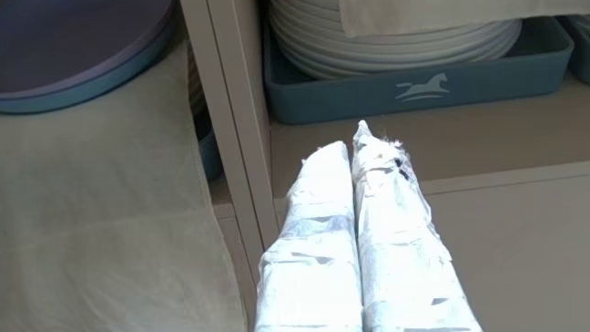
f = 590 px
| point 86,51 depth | 18.6 in |
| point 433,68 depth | 18.6 in |
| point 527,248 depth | 19.2 in |
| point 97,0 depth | 20.8 in |
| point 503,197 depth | 17.7 in |
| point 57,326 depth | 18.8 in |
